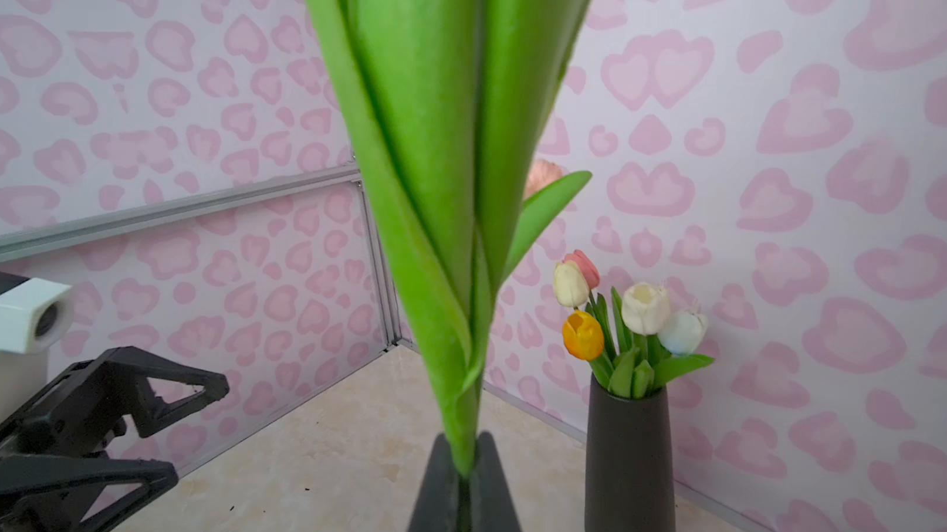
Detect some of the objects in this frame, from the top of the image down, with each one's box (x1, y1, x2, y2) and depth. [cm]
1. white tulip: [553, 260, 590, 308]; 39.4 cm
2. white tulip: [621, 283, 671, 336]; 31.8 cm
3. orange tulip: [562, 310, 604, 361]; 32.6 cm
4. white tulip: [658, 311, 708, 356]; 35.1 cm

